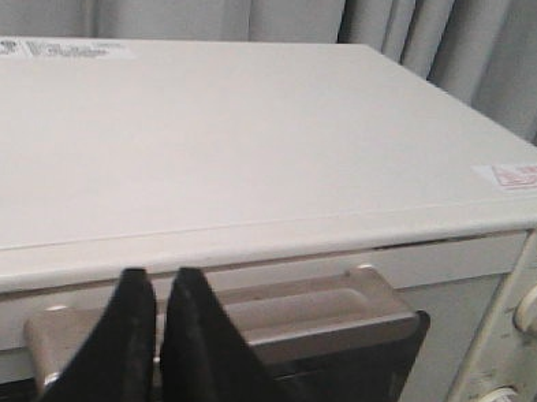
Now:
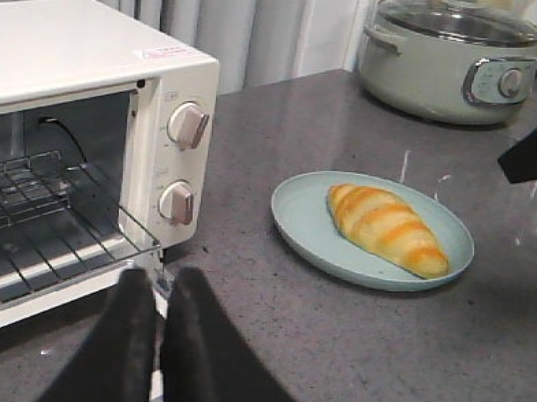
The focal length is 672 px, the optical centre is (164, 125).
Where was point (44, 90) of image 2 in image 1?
[341, 238]
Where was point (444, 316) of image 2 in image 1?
out of view
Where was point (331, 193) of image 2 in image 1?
out of view
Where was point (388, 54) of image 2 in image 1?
out of view
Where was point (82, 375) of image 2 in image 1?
on the gripper
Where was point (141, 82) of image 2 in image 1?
[494, 231]
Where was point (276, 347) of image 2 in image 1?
out of view
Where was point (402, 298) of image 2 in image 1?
out of view
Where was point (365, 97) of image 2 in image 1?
out of view
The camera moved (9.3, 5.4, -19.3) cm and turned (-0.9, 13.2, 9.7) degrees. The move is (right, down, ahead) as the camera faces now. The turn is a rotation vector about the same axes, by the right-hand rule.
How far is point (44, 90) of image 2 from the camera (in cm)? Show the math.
Match in image 1: (341, 238)
Lens distortion: small
With the camera's turn undone = (341, 238) rotated by (0.9, -13.2, -9.7) degrees = (198, 206)
Shift in x = 198 - 44 = 154 px
Pixels from centre = 198 - 164 = 34 px
Depth = (focal length * move right - pixels from centre * move ahead) / shift = (672 * 9.3 - 34 * (-19.3)) / 154 = (6249.6 - (-656.2)) / 154 = 6905.8 / 154 = 44.8 cm
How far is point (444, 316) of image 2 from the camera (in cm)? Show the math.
Match in image 1: out of view, so can't triangulate
Depth by eye: about 59.5 cm
